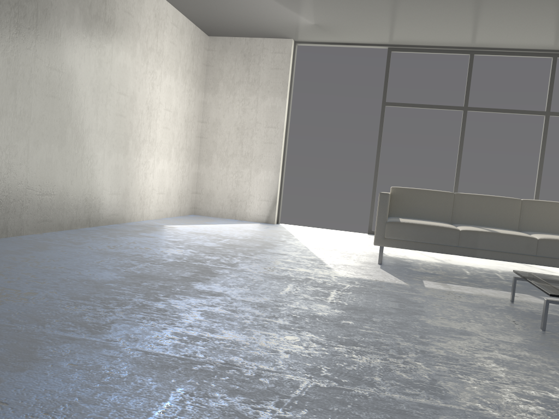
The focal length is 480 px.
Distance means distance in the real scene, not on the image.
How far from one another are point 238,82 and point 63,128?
3.11 metres

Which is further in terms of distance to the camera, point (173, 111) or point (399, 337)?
point (173, 111)

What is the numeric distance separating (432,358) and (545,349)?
2.04ft

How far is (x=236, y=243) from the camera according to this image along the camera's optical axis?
4425 millimetres

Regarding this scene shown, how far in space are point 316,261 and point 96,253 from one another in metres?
1.64

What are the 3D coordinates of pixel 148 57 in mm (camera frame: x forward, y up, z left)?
(5210, 1636, 1413)

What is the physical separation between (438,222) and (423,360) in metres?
2.58

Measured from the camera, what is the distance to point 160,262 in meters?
3.16

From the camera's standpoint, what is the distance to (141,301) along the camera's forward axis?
221 cm

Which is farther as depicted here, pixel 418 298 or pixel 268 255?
pixel 268 255

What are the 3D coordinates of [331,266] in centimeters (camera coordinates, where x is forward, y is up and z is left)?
(366, -43, -39)

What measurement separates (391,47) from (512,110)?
5.66ft

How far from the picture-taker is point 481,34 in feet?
18.2

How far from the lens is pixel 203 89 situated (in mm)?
6765

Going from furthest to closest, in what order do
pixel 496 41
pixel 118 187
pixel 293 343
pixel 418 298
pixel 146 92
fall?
1. pixel 496 41
2. pixel 146 92
3. pixel 118 187
4. pixel 418 298
5. pixel 293 343

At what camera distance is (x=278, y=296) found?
2.56m

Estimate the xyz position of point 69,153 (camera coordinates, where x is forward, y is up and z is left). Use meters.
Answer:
(4.12, 0.48, 1.79)

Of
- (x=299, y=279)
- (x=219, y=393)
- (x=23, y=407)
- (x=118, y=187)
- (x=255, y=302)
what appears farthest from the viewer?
(x=118, y=187)

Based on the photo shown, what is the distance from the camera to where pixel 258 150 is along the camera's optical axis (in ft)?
21.7

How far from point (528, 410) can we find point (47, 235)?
3.49 metres

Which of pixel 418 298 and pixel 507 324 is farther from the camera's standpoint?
pixel 418 298

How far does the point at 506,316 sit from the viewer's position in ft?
8.55

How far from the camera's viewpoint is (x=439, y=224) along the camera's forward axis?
12.9 feet
